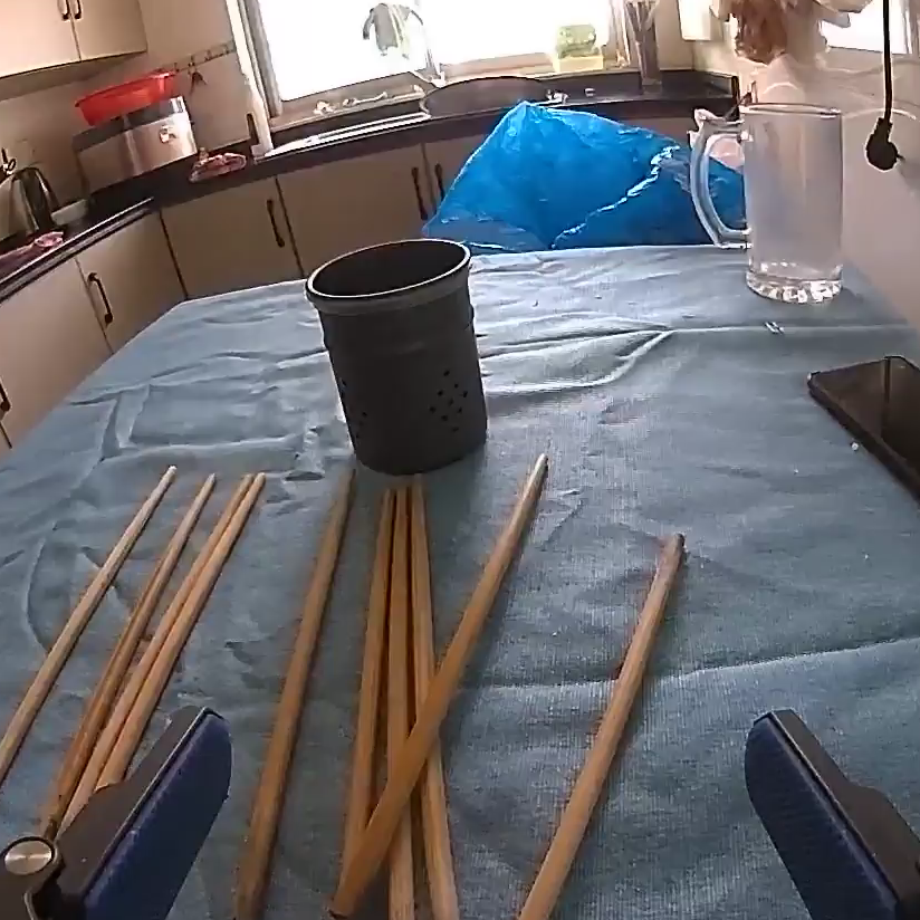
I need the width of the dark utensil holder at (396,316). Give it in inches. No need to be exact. 3 inches
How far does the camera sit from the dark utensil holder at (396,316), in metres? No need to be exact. Around 0.30 metres.
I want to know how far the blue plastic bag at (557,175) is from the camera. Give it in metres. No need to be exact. Depth: 0.81 metres.
